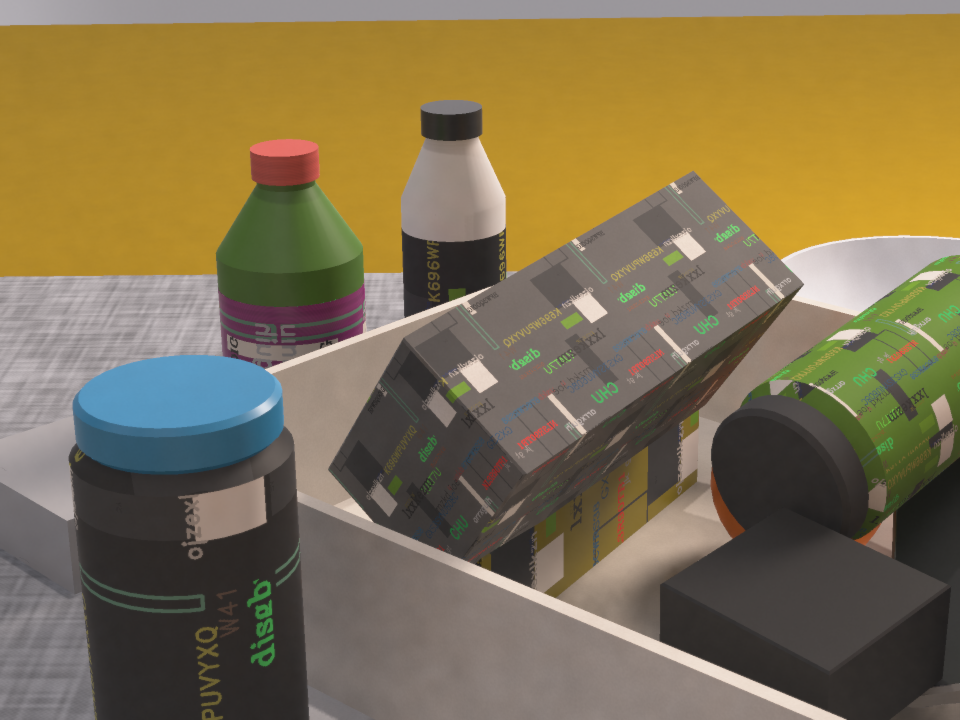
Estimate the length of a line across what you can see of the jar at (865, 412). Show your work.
Physical size ≈ 6.4 cm
Edge pixels: (816, 344), (919, 489)
Size in the image = √((919 - 816)² + (489 - 344)²) = 178 px
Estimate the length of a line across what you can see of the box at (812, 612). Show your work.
Physical size ≈ 9.0 cm
Edge pixels: (694, 563), (943, 667)
Size in the image = √((943 - 694)² + (667 - 563)²) = 270 px
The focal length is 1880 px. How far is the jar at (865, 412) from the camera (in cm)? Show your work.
Distance from the camera = focal length · physical size / size in the image = 1880 · 6.4 / 178 = 67.6 cm
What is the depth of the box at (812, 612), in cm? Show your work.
Distance from the camera = focal length · physical size / size in the image = 1880 · 9.0 / 270 = 62.7 cm
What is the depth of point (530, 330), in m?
0.663
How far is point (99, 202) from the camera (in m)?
3.531
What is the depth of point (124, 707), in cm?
58.9
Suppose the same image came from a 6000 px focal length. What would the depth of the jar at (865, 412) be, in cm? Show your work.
Distance from the camera = focal length · physical size / size in the image = 6000 · 6.4 / 178 = 215.7 cm
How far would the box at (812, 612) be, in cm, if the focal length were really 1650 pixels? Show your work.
Distance from the camera = focal length · physical size / size in the image = 1650 · 9.0 / 270 = 55.0 cm
